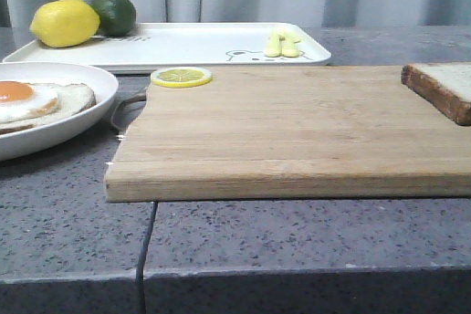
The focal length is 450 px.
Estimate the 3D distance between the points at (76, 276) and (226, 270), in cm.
6.8
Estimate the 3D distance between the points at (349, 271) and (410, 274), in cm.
2.9
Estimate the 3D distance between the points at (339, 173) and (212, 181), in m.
0.072
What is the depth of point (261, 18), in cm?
85.9
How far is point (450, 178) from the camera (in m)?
0.258
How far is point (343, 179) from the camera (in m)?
0.256
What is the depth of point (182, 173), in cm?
25.6
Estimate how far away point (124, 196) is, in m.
0.255
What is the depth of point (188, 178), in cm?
25.5
